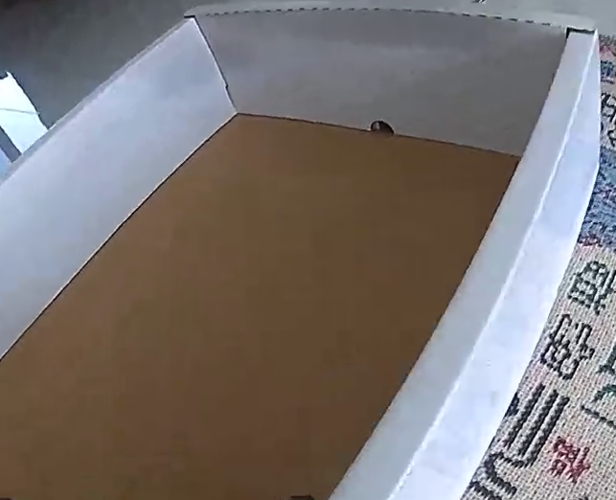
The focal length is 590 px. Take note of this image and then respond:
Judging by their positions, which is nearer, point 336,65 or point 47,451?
point 47,451

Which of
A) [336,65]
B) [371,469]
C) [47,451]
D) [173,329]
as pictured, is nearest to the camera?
[371,469]

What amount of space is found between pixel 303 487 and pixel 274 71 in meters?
0.302

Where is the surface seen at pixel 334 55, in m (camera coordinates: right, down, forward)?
(0.024, -0.133, 0.390)

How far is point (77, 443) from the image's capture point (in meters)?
0.280

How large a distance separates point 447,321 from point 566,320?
139 mm

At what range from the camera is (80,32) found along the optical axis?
9.122 ft

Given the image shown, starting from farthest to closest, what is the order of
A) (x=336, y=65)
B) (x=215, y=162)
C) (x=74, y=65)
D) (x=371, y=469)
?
(x=74, y=65) → (x=215, y=162) → (x=336, y=65) → (x=371, y=469)

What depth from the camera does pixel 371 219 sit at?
1.143 ft

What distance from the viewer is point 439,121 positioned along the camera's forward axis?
376 mm

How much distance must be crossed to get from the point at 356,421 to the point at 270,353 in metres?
0.061

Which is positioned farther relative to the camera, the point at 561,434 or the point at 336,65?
the point at 336,65

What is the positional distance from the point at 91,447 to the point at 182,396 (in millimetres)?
56

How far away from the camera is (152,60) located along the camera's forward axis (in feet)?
1.304

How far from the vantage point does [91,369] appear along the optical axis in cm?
31.6

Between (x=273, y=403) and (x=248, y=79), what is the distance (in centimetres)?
27.2

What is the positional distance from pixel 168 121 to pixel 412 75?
17.9 cm

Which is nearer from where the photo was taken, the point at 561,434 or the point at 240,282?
the point at 561,434

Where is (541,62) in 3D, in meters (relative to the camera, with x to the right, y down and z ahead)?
(0.134, -0.106, 0.302)

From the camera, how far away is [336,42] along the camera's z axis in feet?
1.255

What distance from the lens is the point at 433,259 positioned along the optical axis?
12.38 inches

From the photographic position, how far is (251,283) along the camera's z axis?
13.18 inches

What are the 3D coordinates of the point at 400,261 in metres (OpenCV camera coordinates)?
(0.051, 0.005, 0.319)
